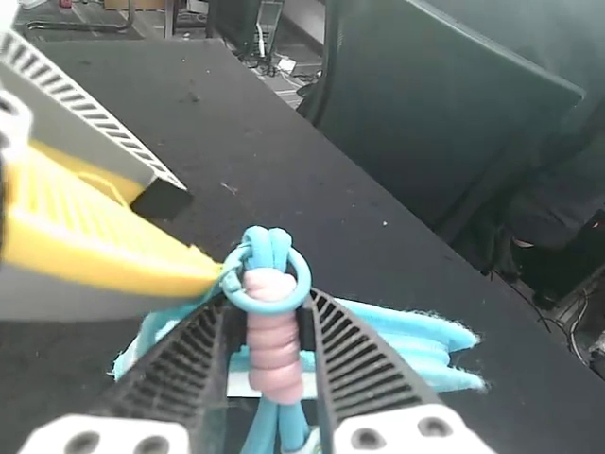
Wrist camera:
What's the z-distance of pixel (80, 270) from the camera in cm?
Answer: 7.4 cm.
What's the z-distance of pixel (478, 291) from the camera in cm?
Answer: 42.9 cm.
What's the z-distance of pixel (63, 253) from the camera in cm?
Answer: 7.1 cm.
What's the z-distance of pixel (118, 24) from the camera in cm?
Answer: 193.6 cm.
